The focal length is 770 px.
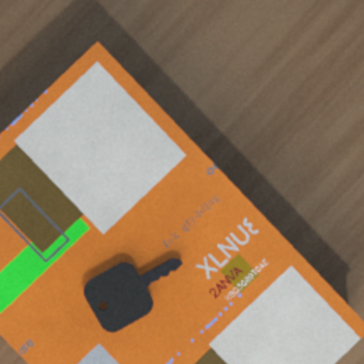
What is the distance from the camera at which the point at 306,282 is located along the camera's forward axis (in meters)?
0.338

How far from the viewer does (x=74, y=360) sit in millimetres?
328

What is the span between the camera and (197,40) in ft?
1.163

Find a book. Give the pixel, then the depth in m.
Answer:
(141, 211), 0.331 m

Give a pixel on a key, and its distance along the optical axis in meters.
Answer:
(124,293), 0.327 meters

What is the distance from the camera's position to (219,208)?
1.097ft
